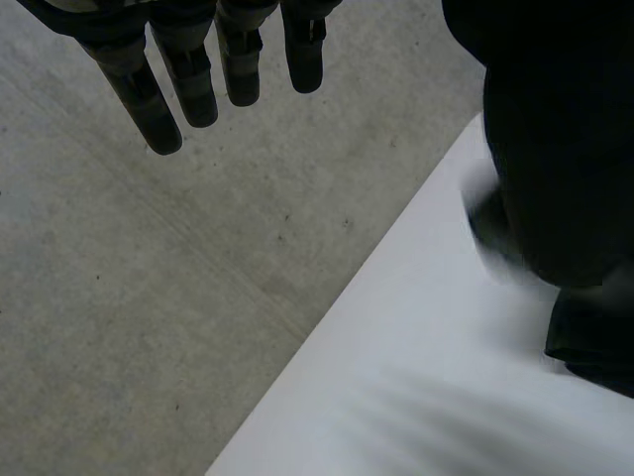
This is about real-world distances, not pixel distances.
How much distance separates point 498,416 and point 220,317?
451 millimetres

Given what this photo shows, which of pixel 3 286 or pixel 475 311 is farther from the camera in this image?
pixel 3 286

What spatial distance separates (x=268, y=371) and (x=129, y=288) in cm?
25.9

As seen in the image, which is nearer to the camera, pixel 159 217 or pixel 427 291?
pixel 427 291

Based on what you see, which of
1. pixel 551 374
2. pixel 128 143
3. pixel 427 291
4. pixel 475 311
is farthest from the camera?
pixel 128 143

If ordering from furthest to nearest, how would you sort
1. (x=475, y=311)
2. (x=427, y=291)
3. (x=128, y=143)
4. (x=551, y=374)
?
(x=128, y=143), (x=427, y=291), (x=475, y=311), (x=551, y=374)

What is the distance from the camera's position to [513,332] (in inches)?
13.11

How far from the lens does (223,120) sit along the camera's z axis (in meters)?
0.67

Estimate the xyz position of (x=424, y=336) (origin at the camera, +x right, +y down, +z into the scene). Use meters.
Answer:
(0.116, 0.104, 0.423)

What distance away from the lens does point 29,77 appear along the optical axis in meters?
0.56

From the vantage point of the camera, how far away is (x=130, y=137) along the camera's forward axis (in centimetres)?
60.5

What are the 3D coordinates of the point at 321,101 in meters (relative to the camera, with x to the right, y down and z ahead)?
(0.007, -0.268, 0.745)

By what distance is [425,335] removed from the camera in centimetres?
42.3

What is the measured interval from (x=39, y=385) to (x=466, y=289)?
57.1 centimetres

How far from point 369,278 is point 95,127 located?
494mm

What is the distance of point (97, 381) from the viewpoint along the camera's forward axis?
553 millimetres

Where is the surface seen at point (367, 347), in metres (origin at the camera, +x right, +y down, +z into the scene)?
(0.063, 0.137, 0.501)

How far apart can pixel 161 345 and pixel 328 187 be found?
1.286ft

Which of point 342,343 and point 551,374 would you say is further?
point 342,343

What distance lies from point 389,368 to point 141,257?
1.324 feet

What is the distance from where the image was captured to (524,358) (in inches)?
12.04

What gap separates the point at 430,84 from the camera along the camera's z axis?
33.76 inches

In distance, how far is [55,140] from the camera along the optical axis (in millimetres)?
565
